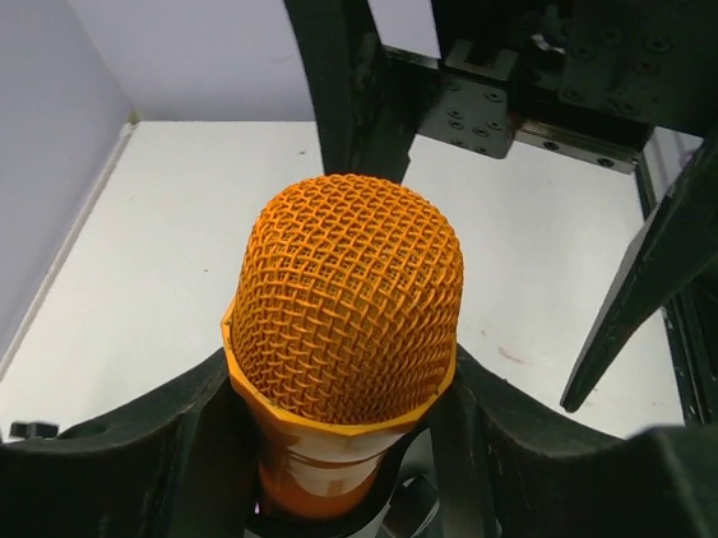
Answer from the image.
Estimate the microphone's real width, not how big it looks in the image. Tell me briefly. The microphone: about 5.1 cm.
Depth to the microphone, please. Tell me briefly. 9.2 cm or so.
